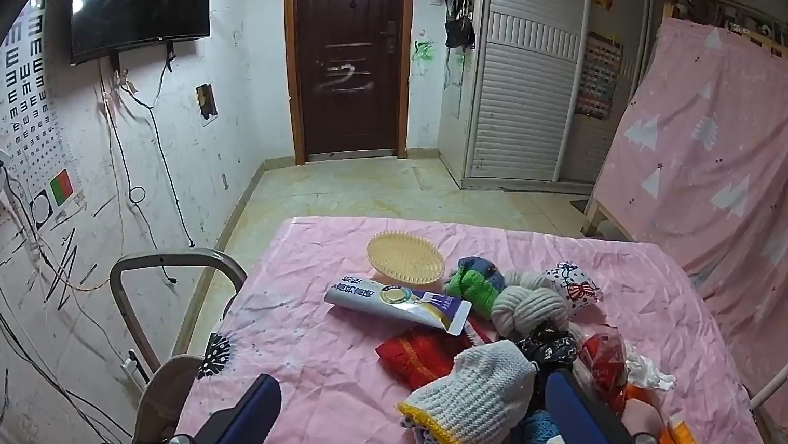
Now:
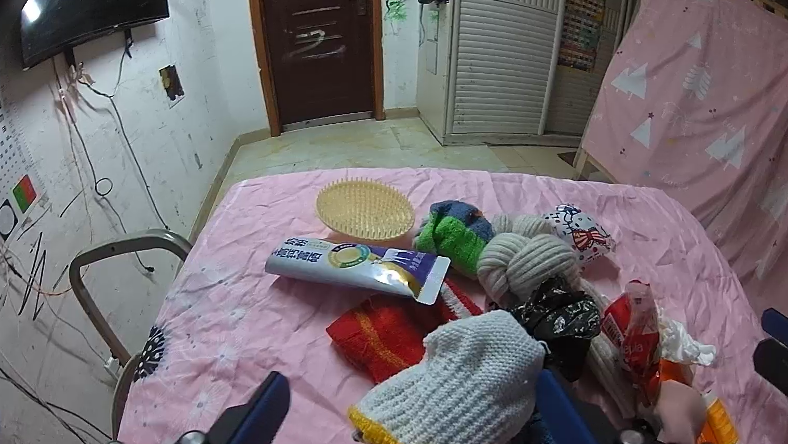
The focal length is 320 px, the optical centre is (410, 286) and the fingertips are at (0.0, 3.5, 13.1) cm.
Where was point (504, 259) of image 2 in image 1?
[512, 306]
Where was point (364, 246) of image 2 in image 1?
[406, 288]
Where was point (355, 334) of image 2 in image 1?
[400, 354]
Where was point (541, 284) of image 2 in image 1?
[538, 325]
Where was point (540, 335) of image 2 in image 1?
[534, 359]
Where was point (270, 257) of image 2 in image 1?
[330, 289]
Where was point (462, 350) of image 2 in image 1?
[481, 365]
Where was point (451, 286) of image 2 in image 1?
[471, 323]
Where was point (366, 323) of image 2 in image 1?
[407, 347]
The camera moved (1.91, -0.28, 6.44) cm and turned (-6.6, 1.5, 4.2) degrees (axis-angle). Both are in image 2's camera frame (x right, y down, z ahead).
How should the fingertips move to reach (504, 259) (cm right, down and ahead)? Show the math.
Match in image 1: (512, 306)
Lens distortion: small
Corrected for the turn = (512, 306) rotated by (6.6, -1.5, -4.2) degrees = (503, 262)
Shift in y = 262 − 259 = 3 px, too small to triangulate
Depth by eye ≈ 17.9 cm
Right of the camera = (x − centre x) × depth / focal length = (504 − 410) × 17.9 / 320 = 5.3 cm
Down from the camera = (y − centre y) × depth / focal length = (259 − 286) × 17.9 / 320 = -1.5 cm
Offset = (right, down, depth) − fingertips = (5.3, -1.5, 17.9) − (0.0, 3.5, 13.1) = (5.3, -5.0, 4.8) cm
If I closed now, would that point be between the fingertips? no
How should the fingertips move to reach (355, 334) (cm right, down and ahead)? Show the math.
Match in image 1: (400, 354)
Lens distortion: small
Corrected for the turn = (400, 354) rotated by (6.6, -1.5, -4.2) degrees = (395, 317)
Shift in x = 395 − 355 = 40 px
Pixels from centre = 395 − 410 = -15 px
Depth = (focal length × move right − pixels from centre × move ahead) / shift = (320 × 1.91 − (-15) × 6.44) / 40 = (611.2 − (-96.6)) / 40 = 707.8 / 40 = 17.7 cm
Right of the camera = (x − centre x) × depth / focal length = (355 − 410) × 17.7 / 320 = -3.0 cm
Down from the camera = (y − centre y) × depth / focal length = (334 − 286) × 17.7 / 320 = 2.7 cm
Offset = (right, down, depth) − fingertips = (-3.0, 2.7, 17.7) − (0.0, 3.5, 13.1) = (-3.0, -0.8, 4.6) cm
If I closed now, would that point be between the fingertips? no
